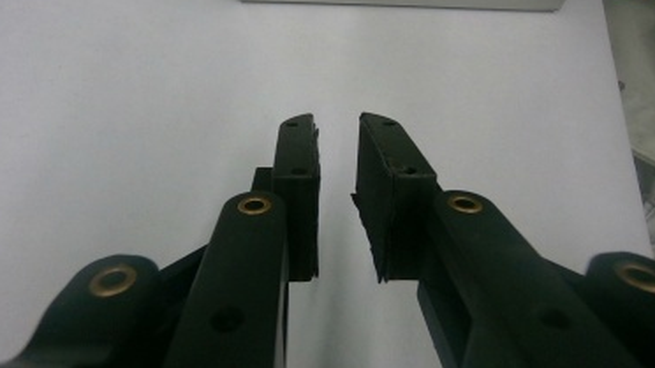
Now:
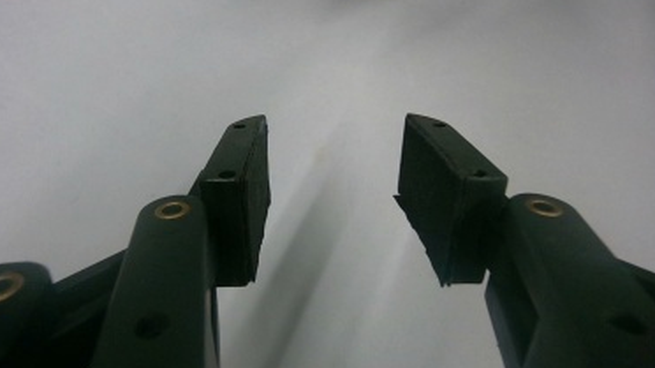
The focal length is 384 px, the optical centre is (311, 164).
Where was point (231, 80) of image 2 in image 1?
[46, 209]
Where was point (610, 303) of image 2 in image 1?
on the gripper
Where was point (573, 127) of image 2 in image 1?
[489, 119]
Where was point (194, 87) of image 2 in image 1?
out of view
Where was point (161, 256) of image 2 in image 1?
on the gripper
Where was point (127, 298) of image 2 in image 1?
on the gripper
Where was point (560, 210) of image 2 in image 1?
on the gripper
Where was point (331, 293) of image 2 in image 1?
out of view
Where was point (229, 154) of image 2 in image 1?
on the gripper
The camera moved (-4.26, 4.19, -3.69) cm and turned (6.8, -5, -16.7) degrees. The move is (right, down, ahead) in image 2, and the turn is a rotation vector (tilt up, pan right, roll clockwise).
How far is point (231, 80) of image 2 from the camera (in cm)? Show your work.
Same point in image 1: (46, 209)
Lens distortion: small
Without the rotation = (46, 209) rotated by (-6.8, 5, 16.7) degrees = (82, 181)
Shift in x = 82 - 231 = -149 px
Pixels from centre = 82 - 311 = -229 px
Depth = (focal length · move right - pixels from centre · move ahead) / shift = (384 · (-4.26) - (-229) · (-3.69)) / (-149) = (-1635.84 - 845.01) / (-149) = -2480.85 / (-149) = 16.6 cm
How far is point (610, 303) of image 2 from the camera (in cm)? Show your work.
Same point in image 1: it moves with the camera, so can't triangulate
Depth by eye ≈ 5.4 cm
